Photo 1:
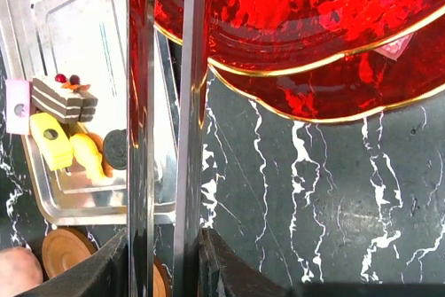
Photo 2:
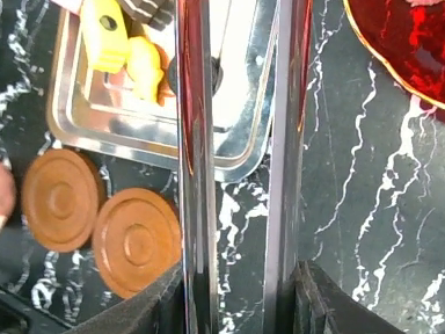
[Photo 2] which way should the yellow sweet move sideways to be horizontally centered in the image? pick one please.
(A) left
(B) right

(B) right

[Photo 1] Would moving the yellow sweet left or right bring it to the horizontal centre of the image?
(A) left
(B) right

(B) right

